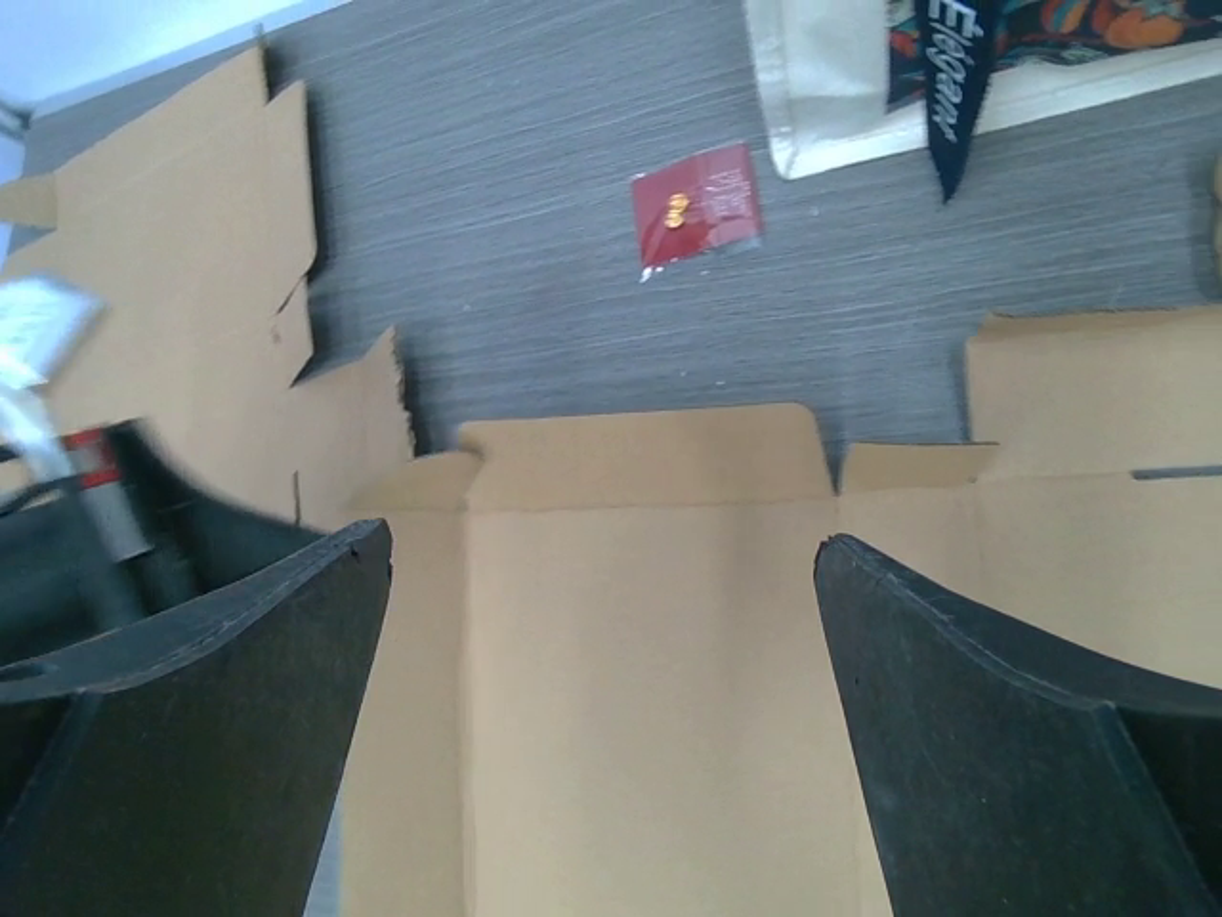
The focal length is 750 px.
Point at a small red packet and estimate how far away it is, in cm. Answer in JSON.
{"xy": [697, 205], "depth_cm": 41.7}
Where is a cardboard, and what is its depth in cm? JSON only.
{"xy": [600, 734], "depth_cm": 38.7}
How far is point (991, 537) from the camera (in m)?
0.332
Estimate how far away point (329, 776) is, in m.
0.121
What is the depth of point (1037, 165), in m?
0.352
